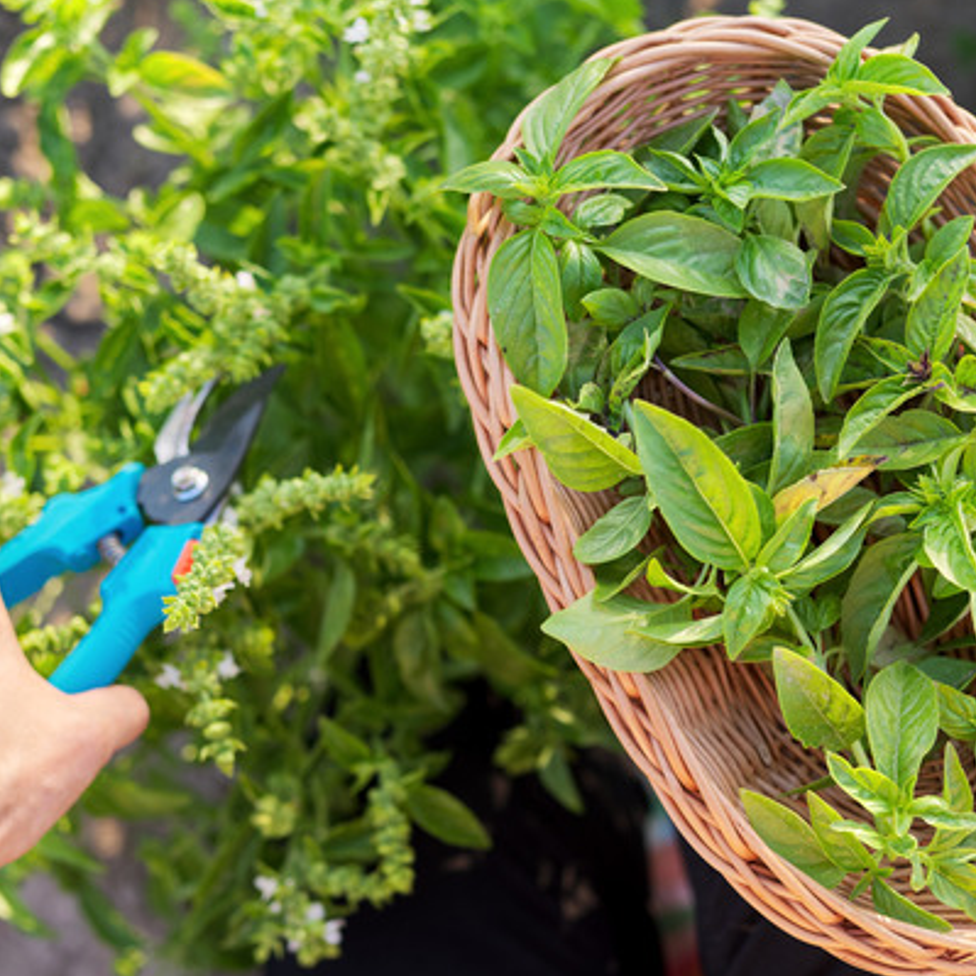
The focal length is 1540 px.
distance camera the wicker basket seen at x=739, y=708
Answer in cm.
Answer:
About 54.7cm.
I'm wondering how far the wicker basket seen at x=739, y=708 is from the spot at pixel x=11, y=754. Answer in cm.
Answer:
Close to 24.9cm.
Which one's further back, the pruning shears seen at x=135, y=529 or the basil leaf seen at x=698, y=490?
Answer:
That's the pruning shears.
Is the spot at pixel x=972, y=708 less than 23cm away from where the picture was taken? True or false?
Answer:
False.
